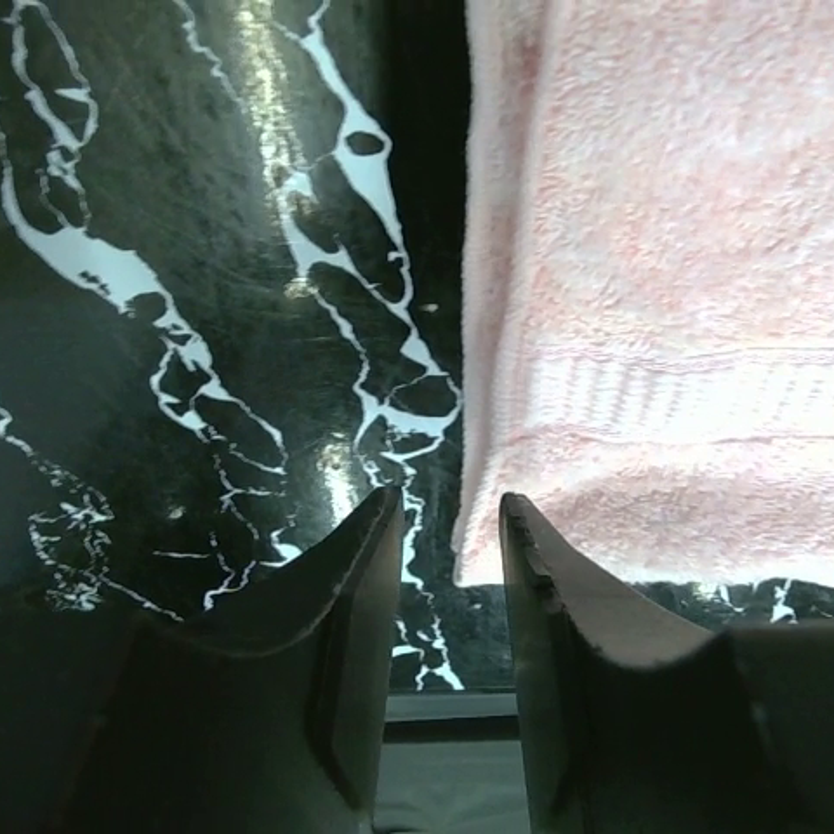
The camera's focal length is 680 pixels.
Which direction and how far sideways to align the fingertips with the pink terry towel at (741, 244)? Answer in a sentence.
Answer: It comes to 60 mm right.
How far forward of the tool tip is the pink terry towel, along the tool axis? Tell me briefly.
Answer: Roughly 36 mm.
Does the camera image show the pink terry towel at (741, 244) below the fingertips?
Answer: No.
